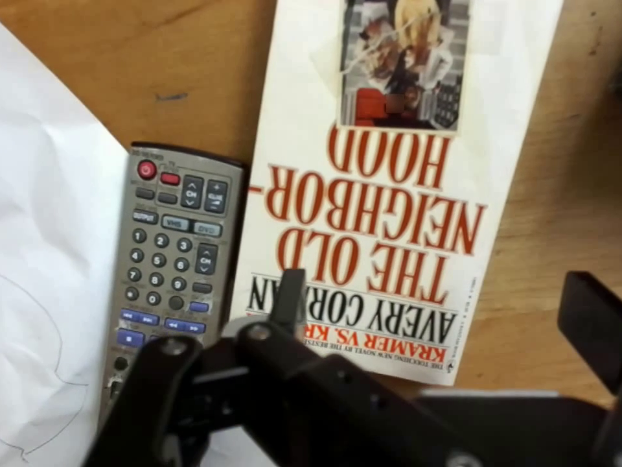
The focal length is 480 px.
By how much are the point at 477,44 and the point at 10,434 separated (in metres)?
0.294

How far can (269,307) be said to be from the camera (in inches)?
8.44

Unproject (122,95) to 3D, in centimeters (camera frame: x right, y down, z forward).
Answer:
(-8.4, -6.2, 21.9)

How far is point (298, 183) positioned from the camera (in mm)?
199

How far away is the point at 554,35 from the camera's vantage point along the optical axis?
19.1 centimetres

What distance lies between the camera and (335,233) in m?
0.203

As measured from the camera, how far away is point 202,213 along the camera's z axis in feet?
0.701

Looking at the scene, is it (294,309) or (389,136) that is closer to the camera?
(294,309)

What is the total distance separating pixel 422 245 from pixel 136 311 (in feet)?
0.436

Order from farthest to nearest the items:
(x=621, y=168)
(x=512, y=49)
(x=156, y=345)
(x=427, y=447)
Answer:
1. (x=621, y=168)
2. (x=512, y=49)
3. (x=156, y=345)
4. (x=427, y=447)

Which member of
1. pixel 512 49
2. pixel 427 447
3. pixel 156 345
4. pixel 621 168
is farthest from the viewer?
pixel 621 168

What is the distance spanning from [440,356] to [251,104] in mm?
142

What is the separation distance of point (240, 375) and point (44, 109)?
0.554 ft

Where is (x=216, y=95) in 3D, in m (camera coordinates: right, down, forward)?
(-0.042, -0.061, 0.214)

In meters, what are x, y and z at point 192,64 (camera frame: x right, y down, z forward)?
(-0.052, -0.074, 0.212)

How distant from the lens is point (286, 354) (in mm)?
106

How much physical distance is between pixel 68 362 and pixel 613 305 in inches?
9.42

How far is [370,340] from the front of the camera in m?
0.214

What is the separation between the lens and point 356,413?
0.268 ft

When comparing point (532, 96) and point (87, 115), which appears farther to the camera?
point (87, 115)

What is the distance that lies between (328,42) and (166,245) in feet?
0.364

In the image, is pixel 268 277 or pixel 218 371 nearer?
pixel 218 371

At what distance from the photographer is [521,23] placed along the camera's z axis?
17.6 cm
